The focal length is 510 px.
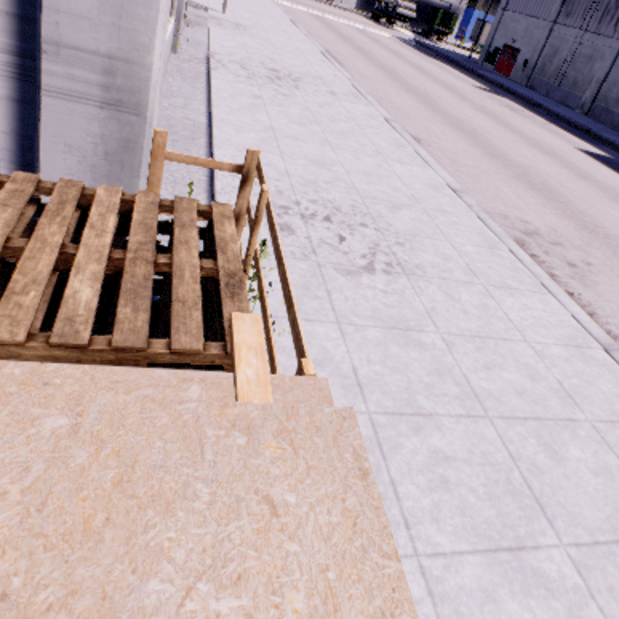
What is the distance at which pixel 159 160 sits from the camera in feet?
18.4

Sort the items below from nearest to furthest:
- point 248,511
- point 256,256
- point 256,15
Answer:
point 248,511 → point 256,256 → point 256,15

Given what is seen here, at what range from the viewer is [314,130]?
11414 mm

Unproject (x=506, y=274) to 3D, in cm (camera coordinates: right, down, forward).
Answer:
(306, -57, 772)

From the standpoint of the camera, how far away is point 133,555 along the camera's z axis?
1.48 m

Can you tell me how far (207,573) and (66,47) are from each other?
459cm

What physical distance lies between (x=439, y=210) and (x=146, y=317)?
7.34 m

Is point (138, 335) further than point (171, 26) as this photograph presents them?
No

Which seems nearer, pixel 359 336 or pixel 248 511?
pixel 248 511

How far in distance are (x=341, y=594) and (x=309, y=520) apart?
229 millimetres

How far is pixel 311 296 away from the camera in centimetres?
581

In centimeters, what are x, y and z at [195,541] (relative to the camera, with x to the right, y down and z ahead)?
(-32, 65, 155)

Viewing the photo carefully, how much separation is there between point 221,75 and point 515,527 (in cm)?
1282

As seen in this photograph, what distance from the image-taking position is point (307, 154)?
9891mm

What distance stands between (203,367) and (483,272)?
212 inches

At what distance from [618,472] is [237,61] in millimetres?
15010

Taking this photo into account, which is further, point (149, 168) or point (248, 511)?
point (149, 168)

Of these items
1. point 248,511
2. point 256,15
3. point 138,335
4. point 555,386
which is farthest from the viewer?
point 256,15

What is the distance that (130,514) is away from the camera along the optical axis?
1.57m

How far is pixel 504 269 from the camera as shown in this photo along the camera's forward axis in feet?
25.8

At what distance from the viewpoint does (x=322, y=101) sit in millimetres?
14072

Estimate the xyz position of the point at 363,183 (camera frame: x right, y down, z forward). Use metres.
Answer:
(1.04, -2.41, 9.39)

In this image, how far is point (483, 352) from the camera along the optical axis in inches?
228
